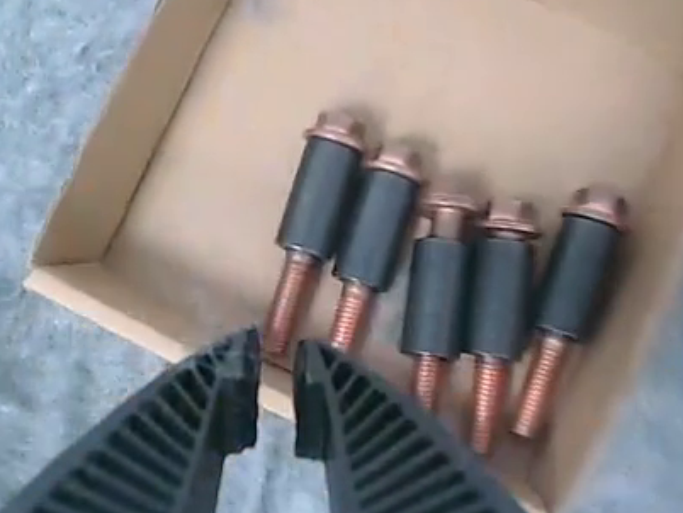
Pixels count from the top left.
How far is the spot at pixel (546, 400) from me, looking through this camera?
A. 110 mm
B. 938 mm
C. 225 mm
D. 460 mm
C. 225 mm
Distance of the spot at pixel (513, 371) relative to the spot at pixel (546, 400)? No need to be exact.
12 mm.
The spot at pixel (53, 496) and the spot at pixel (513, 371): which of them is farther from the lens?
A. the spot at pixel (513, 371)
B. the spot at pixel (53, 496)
A. the spot at pixel (513, 371)
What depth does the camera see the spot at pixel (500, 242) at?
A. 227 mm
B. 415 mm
A. 227 mm
